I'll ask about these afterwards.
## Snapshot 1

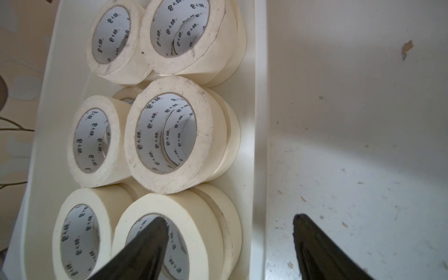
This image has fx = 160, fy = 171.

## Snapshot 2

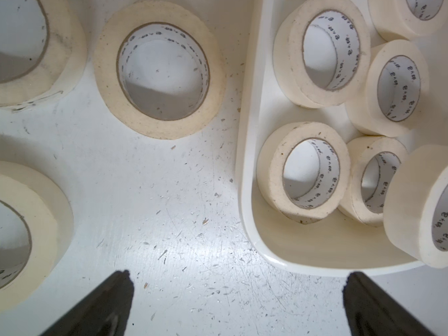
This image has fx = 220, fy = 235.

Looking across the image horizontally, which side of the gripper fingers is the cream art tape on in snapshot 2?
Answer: right
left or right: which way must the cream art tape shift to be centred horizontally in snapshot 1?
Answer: right
